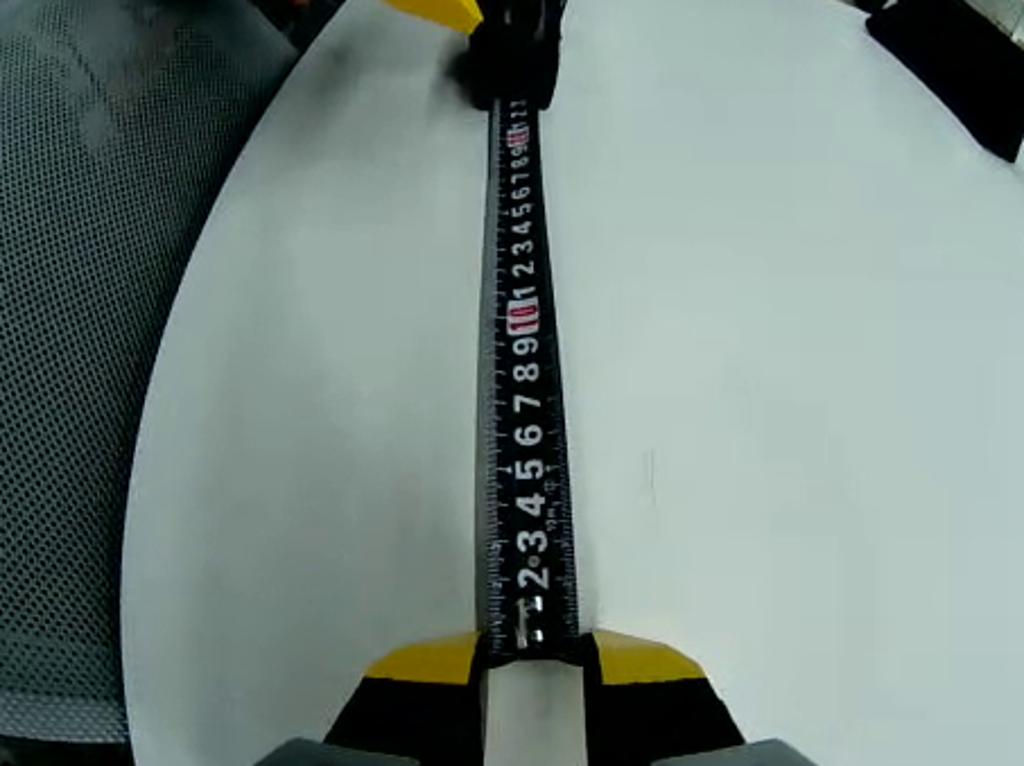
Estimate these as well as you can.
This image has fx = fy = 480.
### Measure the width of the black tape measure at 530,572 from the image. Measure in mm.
That'd be about 24 millimetres.

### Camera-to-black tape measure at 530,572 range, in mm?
Roughly 120 millimetres from the viewpoint.

